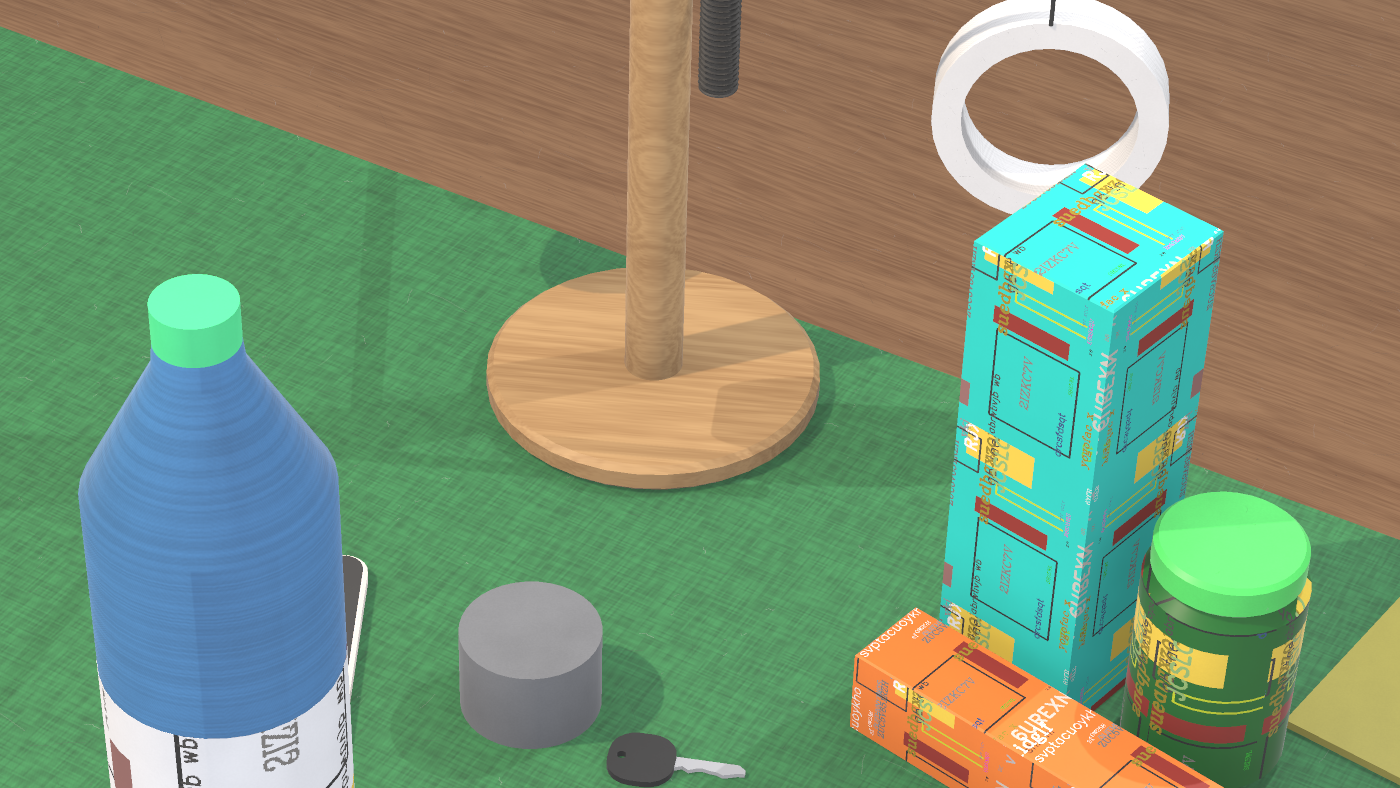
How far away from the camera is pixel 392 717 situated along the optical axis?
144.3 centimetres

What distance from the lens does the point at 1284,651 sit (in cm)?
137.7

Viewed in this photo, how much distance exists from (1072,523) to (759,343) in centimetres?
28.4

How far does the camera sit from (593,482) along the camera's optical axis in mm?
1562

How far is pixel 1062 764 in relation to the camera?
1373mm

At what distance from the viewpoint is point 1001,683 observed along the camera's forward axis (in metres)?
1.408

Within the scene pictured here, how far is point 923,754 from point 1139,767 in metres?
0.094

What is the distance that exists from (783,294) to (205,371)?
63.97 inches

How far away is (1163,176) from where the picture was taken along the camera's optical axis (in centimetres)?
289.3

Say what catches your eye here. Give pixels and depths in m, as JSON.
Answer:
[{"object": "jar", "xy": [1219, 635], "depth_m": 1.361}, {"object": "box", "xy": [1074, 423], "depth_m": 1.347}]

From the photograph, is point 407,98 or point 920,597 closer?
point 920,597

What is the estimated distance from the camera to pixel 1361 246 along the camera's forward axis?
2824 millimetres

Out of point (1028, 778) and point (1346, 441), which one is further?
point (1346, 441)

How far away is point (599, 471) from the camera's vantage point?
155.4cm

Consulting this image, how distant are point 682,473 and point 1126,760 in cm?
27.1

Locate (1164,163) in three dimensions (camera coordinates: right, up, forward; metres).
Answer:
(0.384, 0.191, 2.908)

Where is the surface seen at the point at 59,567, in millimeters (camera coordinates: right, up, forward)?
(-275, -75, 1509)

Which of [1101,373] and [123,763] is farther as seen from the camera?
[1101,373]
